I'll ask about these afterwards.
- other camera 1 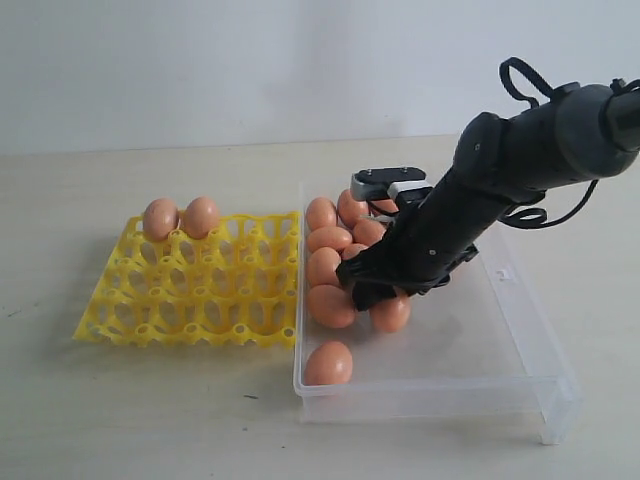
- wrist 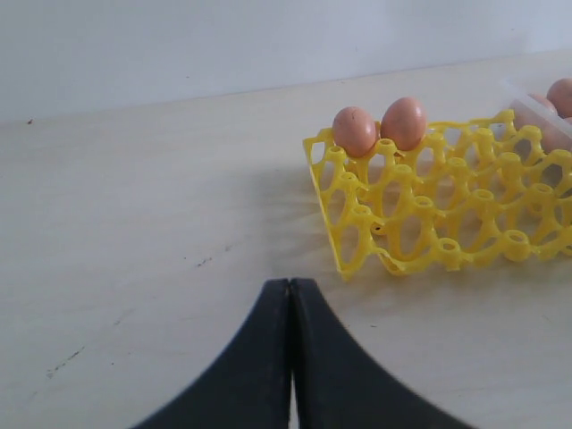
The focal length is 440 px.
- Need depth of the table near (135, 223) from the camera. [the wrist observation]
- about 42.2 centimeters
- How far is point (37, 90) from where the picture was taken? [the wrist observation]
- about 61.6 centimeters
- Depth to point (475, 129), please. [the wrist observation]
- about 43.9 centimeters
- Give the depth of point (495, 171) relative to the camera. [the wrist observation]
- about 39.5 centimeters
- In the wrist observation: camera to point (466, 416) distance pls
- about 25.6 centimeters
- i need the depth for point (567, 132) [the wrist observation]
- about 40.4 centimeters
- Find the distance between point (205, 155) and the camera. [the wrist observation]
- about 52.3 centimeters
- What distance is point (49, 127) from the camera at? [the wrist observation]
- about 61.2 centimeters
